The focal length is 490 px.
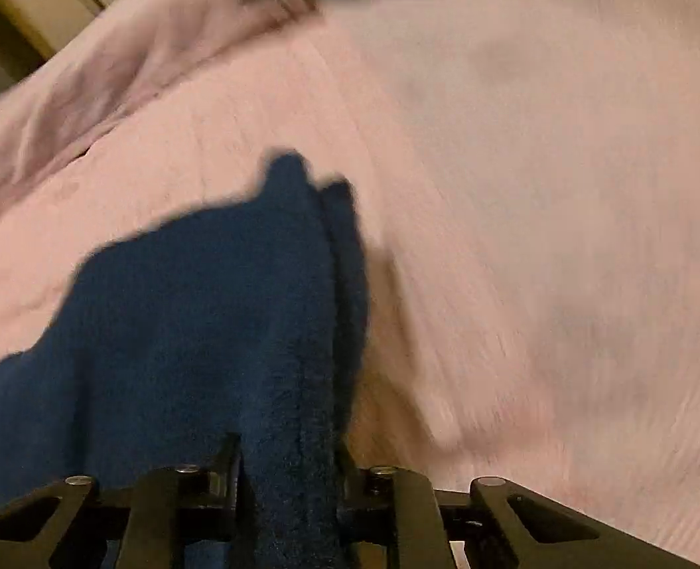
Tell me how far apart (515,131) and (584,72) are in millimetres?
75

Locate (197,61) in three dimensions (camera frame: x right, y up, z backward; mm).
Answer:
(-165, 257, -500)

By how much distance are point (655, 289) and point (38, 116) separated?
66.1 cm

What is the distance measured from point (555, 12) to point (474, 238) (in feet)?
0.831

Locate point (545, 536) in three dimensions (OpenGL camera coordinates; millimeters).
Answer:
(35, -41, -71)

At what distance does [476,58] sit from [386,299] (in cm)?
21.9

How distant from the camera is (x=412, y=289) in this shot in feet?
0.709

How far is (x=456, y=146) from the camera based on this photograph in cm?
27.2

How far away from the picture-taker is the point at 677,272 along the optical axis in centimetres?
16.4

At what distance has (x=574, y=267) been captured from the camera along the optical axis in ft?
0.613

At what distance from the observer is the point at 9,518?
0.062 metres

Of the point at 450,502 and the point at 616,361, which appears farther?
the point at 616,361

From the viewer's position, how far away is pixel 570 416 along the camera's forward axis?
0.152 metres

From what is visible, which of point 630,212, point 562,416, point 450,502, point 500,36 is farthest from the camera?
point 500,36

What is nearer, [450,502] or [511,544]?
[511,544]

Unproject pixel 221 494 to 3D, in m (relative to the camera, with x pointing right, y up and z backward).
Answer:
(-0.024, -0.041, -0.087)

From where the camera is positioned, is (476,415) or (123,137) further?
(123,137)

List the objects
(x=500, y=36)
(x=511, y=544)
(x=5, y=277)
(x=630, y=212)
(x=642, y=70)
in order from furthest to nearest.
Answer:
1. (x=5, y=277)
2. (x=500, y=36)
3. (x=642, y=70)
4. (x=630, y=212)
5. (x=511, y=544)

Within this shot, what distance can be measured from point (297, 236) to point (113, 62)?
19.04 inches

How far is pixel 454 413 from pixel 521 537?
10.5cm

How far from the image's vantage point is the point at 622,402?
0.480 feet

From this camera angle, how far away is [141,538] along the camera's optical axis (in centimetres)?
6.3

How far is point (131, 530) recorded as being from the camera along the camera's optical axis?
6.5cm
